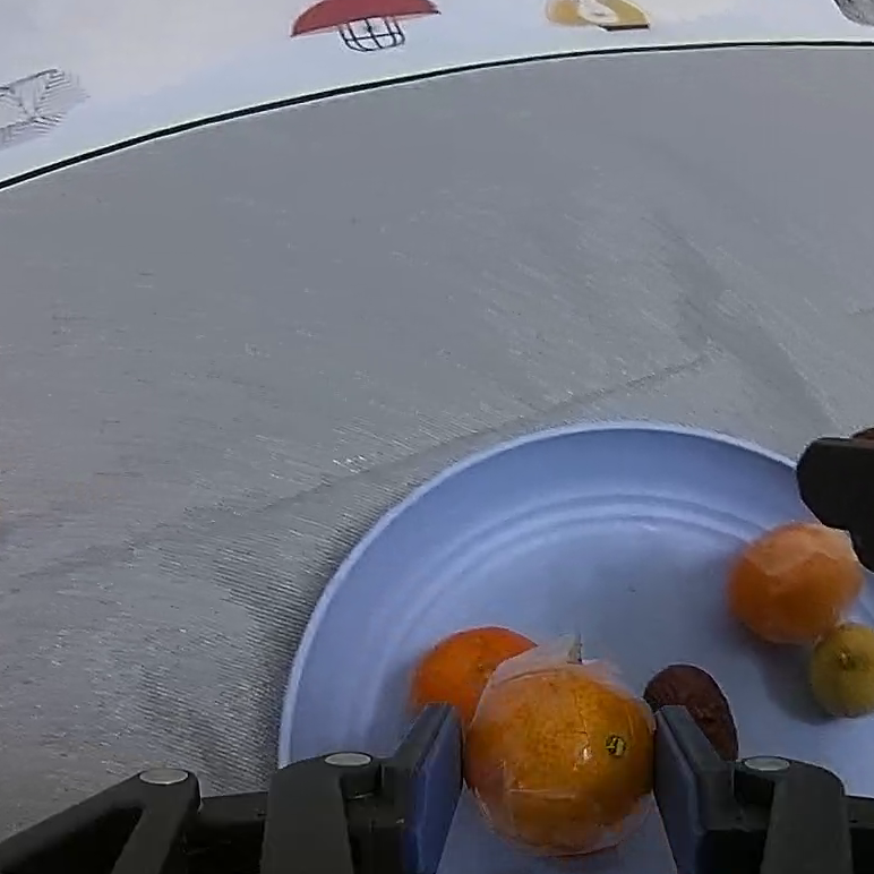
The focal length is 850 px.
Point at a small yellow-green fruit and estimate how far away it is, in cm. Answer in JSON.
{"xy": [854, 667], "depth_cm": 22.5}
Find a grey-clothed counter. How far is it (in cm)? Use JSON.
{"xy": [361, 308], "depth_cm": 28.9}
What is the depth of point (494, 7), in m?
0.407
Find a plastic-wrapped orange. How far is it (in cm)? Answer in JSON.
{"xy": [562, 750], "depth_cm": 13.9}
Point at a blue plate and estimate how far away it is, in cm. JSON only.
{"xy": [588, 489], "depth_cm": 25.0}
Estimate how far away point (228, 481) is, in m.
0.246
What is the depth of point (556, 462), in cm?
24.4
